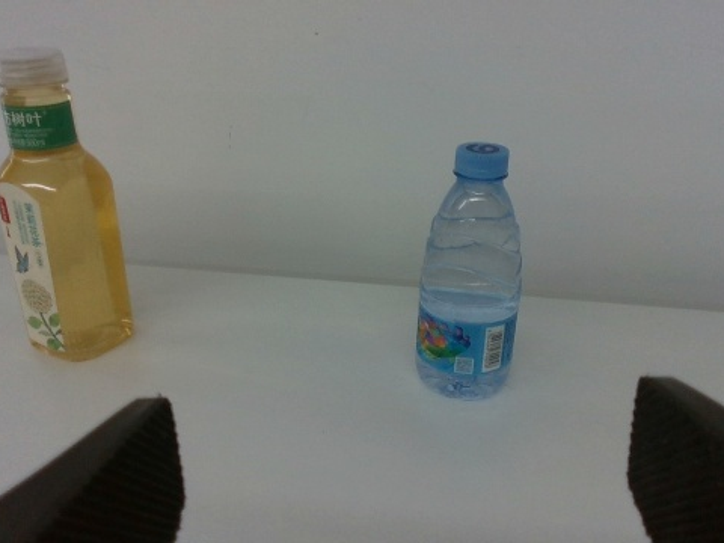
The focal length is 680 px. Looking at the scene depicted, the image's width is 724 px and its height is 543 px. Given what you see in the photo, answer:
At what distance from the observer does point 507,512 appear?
37.6cm

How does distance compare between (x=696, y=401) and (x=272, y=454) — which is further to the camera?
(x=272, y=454)

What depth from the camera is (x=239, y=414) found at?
0.444 meters

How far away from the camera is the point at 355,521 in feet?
1.195

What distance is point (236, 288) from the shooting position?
0.606 metres

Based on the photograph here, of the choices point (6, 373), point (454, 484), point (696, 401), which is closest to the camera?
point (696, 401)

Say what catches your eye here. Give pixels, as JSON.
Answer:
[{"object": "water bottle", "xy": [471, 279]}]

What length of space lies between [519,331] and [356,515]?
0.813 ft

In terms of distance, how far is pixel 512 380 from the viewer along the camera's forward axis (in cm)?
49.4

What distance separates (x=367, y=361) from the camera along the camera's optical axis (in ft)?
1.671

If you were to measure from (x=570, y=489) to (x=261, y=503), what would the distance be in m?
0.178

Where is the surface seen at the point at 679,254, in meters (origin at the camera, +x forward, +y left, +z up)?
(0.642, -0.299, 0.016)

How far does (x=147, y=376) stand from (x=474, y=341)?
0.747 feet

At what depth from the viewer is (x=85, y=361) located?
1.611 feet

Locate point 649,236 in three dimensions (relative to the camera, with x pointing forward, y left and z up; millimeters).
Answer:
(637, -269, 33)

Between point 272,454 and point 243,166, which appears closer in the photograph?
point 272,454

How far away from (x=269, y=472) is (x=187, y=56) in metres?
0.390

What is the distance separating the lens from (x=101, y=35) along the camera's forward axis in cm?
61.0
